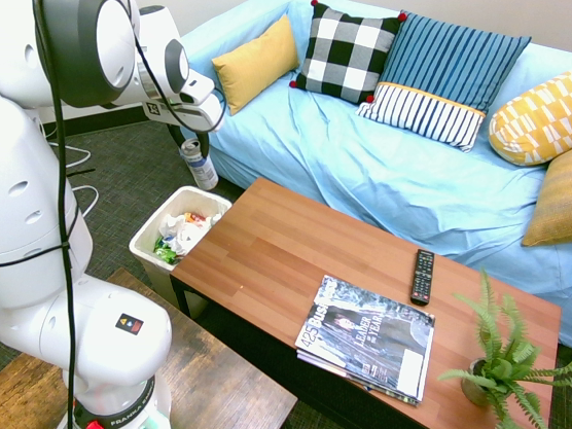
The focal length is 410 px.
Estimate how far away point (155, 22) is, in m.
0.713
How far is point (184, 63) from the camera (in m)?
0.733
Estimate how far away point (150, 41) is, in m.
0.700
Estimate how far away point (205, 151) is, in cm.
95.6
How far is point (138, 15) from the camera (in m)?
0.495
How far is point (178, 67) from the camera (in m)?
0.701
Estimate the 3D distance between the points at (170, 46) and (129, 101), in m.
0.120
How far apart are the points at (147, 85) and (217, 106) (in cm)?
18.1
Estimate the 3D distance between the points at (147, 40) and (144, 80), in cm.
7.2
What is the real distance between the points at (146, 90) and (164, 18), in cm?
13.8
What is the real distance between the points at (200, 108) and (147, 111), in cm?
17.3
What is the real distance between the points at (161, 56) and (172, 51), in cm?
2.3
